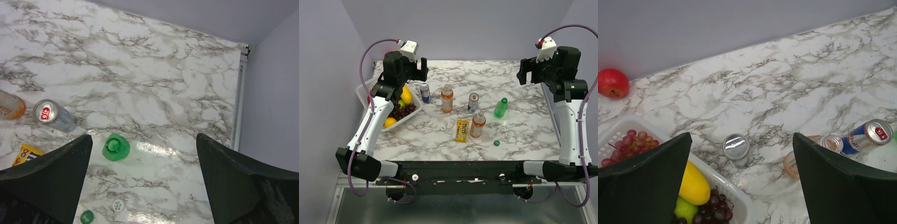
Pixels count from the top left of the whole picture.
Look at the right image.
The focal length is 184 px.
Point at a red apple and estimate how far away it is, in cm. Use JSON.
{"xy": [613, 83], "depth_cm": 47.7}
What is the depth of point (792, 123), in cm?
49.8
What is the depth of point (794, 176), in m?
0.431
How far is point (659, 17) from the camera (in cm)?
41.9
